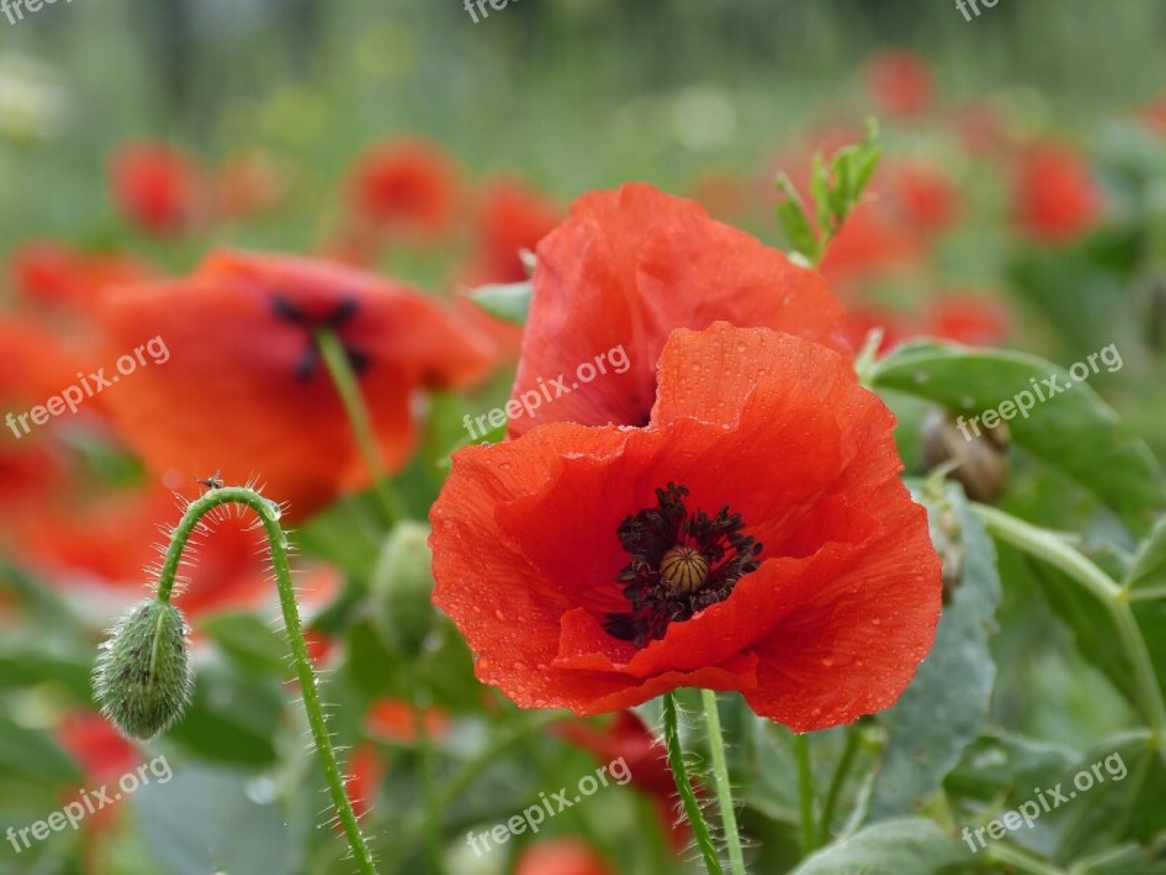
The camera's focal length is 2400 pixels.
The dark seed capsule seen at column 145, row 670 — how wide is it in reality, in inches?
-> 0.5in
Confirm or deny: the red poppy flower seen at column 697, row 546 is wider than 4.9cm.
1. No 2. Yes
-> 2
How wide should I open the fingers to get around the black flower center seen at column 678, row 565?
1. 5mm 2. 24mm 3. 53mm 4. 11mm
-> 2
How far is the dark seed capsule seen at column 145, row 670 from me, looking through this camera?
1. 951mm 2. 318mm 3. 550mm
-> 2
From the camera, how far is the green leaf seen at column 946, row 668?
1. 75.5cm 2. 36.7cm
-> 2
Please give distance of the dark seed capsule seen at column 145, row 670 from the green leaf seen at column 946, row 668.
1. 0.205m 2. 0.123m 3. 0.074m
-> 2
